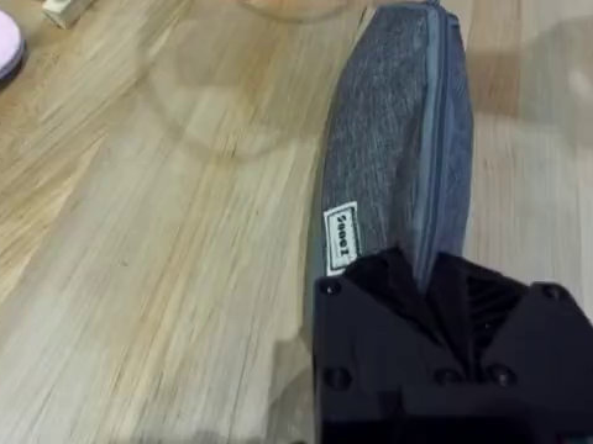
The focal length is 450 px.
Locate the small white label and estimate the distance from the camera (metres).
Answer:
(340, 237), 0.227 metres

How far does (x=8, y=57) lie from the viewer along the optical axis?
303 mm

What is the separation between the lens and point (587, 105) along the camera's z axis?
1.161 feet

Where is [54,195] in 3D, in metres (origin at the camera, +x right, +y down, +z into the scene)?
(-0.145, -0.016, 0.274)

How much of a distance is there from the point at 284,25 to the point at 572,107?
0.777 feet

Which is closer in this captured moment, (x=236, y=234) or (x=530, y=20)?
(x=236, y=234)

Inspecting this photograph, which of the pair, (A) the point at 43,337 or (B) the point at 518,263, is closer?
(A) the point at 43,337

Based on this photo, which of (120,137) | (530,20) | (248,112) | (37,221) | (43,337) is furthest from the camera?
(530,20)

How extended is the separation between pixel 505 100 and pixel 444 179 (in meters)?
0.18

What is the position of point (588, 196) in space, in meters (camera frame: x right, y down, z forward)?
(0.204, -0.018, 0.311)

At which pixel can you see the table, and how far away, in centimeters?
[122, 247], 26.2 centimeters

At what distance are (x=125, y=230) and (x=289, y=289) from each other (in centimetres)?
10.3

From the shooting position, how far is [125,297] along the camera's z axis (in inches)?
9.78

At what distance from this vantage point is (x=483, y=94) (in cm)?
34.9

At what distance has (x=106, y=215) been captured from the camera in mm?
271

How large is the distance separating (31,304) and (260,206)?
0.14 meters

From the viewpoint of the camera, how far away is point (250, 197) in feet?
0.94

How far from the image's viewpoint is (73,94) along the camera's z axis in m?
0.31

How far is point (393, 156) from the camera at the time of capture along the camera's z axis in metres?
0.22
